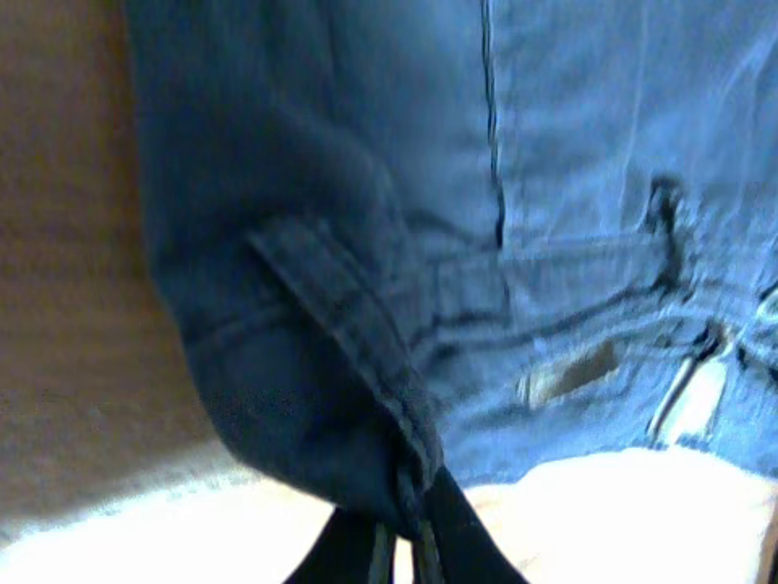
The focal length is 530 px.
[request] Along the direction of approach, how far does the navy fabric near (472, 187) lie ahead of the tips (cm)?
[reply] About 5.0 centimetres.
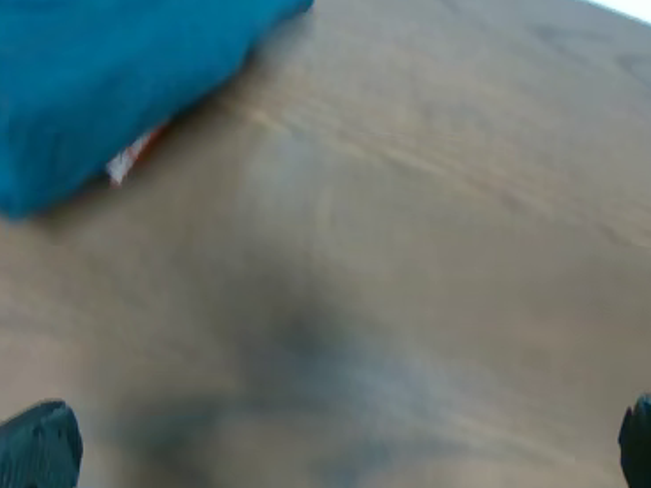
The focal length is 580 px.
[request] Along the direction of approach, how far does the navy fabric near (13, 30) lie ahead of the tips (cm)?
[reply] About 19.8 centimetres.
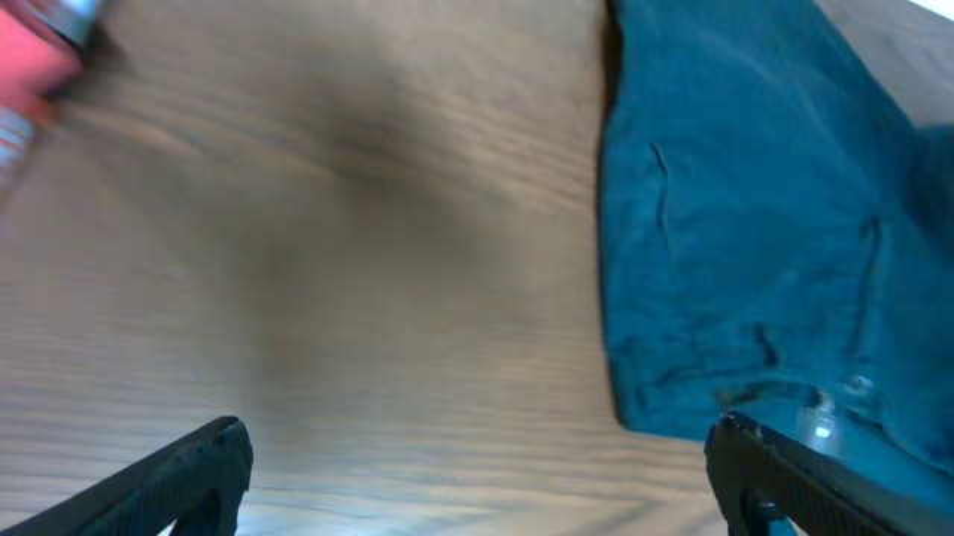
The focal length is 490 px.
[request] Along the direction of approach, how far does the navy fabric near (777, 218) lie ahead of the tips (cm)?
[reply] About 30.7 centimetres.
